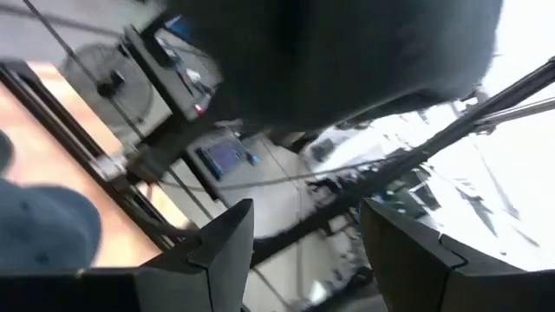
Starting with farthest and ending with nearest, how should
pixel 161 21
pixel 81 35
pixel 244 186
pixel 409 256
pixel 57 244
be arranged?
pixel 81 35 > pixel 244 186 > pixel 161 21 > pixel 57 244 > pixel 409 256

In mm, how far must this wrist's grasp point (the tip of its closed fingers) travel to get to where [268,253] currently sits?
648

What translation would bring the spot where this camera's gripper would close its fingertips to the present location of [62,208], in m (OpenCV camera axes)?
(-0.261, 0.038, 0.212)

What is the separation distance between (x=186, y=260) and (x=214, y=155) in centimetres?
113.3

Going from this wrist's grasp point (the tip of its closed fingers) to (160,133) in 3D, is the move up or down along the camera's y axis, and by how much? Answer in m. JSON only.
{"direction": "up", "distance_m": 0.118}

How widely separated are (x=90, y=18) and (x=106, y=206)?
3191 millimetres

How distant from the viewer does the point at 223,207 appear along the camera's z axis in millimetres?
3113

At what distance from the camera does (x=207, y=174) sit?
1.04 metres

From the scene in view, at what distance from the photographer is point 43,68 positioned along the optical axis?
0.75 m

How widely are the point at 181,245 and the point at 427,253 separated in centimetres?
5.8

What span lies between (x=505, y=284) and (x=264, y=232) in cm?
357.0

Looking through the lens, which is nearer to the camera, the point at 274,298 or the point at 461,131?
the point at 461,131

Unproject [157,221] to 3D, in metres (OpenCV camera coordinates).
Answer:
(-0.328, 0.168, 0.750)

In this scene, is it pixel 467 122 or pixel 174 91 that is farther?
pixel 174 91

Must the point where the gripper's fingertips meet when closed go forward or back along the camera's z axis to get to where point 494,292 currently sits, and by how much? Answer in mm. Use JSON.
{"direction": "back", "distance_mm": 62}

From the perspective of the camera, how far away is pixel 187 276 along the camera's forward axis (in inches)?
1.93

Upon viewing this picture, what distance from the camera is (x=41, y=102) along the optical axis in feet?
2.19

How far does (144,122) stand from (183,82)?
1182mm

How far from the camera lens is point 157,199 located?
2.673 ft

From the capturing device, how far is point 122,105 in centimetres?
197.7

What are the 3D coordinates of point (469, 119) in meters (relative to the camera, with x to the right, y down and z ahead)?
(0.419, -0.088, 0.615)

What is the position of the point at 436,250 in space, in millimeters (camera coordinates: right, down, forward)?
(37, 21, 65)

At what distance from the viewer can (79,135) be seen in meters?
0.71

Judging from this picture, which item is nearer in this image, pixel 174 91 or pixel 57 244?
pixel 57 244

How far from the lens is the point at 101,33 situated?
2.94 meters

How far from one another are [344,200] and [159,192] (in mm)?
542

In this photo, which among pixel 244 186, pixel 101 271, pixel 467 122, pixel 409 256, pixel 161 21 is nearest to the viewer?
pixel 101 271
